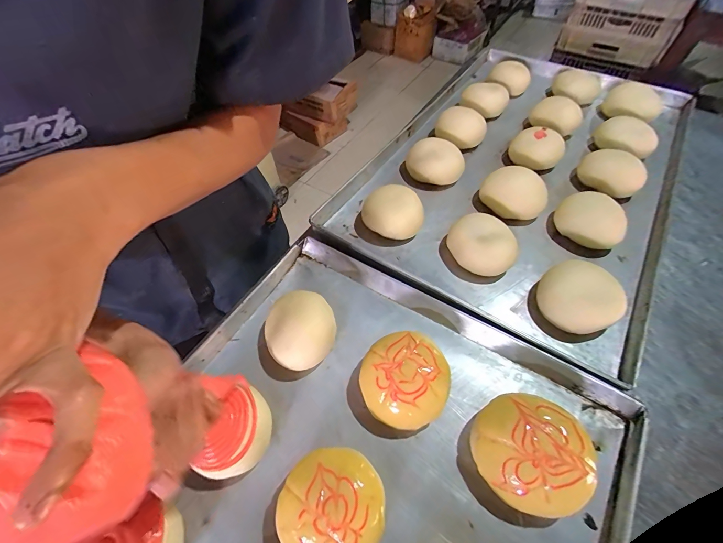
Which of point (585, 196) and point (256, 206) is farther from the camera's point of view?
point (585, 196)

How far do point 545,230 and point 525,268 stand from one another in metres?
0.083

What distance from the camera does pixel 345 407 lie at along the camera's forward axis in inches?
14.22

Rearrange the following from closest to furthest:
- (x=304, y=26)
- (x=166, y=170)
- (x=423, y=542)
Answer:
(x=166, y=170) < (x=304, y=26) < (x=423, y=542)

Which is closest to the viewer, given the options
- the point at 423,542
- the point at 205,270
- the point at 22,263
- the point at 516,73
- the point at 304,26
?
the point at 22,263

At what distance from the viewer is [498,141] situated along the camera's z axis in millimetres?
603

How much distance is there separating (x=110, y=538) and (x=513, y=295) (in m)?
0.483

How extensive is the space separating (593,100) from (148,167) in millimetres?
828

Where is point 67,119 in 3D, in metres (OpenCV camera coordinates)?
(-0.164, -0.085, 0.177)

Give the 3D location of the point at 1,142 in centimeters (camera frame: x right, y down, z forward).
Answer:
(-19.0, -6.8, 16.8)

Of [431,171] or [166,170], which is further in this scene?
[431,171]

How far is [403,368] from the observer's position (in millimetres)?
328

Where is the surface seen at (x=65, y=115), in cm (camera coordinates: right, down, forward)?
(-16.3, -8.6, 17.5)

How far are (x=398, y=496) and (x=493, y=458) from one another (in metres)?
0.102

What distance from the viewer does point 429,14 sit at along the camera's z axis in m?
2.050

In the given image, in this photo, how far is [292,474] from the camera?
297 mm

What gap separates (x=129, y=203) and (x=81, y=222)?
3.1cm

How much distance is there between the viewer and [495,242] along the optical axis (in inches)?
16.75

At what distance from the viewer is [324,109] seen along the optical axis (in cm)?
167.5

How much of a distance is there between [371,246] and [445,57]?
2.177 m

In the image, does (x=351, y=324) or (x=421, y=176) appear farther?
(x=421, y=176)

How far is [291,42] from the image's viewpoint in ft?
0.846

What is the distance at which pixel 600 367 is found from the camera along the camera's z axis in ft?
1.229
